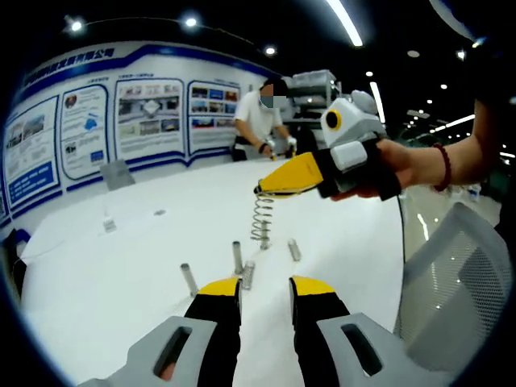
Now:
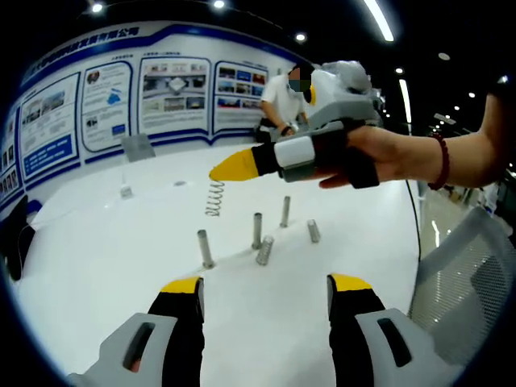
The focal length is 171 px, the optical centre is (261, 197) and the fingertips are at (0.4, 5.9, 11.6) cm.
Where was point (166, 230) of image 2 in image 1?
[151, 263]
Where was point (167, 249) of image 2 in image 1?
[154, 282]
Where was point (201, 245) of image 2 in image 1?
[186, 277]
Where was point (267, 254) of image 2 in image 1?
[250, 278]
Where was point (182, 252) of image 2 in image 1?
[169, 284]
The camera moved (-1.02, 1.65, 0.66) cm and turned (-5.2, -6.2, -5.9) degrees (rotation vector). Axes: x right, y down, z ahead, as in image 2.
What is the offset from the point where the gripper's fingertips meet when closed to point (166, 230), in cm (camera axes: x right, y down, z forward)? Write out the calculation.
Same point in image 1: (151, 263)
Lens distortion: too large to triangulate
Estimated depth: about 27.7 cm
Right of the camera: about -17.6 cm
Down from the camera: about 6.0 cm
From the fingertips = (right, down, depth) - fingertips = (-17.6, 6.0, 27.7) - (0.4, 5.9, 11.6) = (-18.0, 0.1, 16.1) cm
Between the fingers? no
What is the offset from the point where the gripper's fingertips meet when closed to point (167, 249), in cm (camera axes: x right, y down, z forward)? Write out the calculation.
Same point in image 1: (154, 282)
Lens distortion: too large to triangulate
Estimated depth: about 23.3 cm
Right of the camera: about -15.0 cm
Down from the camera: about 8.3 cm
From the fingertips = (right, down, depth) - fingertips = (-15.0, 8.3, 23.3) - (0.4, 5.9, 11.6) = (-15.4, 2.4, 11.7) cm
Between the fingers? no
